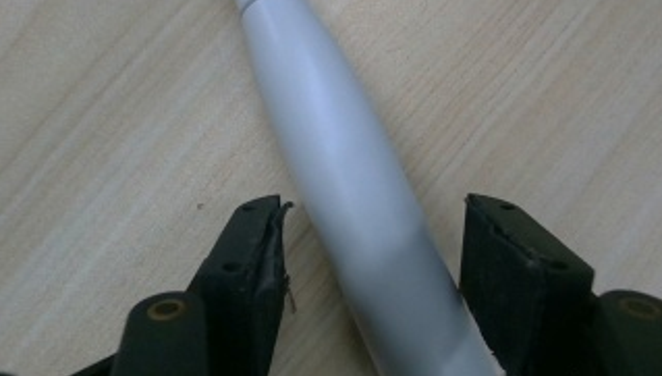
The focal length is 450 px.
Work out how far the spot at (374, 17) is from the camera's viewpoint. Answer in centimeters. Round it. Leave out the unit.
12
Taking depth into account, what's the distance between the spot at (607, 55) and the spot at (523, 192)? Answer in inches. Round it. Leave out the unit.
2
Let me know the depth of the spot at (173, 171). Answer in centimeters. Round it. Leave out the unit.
12
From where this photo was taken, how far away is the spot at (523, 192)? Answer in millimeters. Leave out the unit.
118
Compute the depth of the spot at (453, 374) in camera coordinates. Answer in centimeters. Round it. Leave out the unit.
8
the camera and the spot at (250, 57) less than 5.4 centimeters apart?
No.
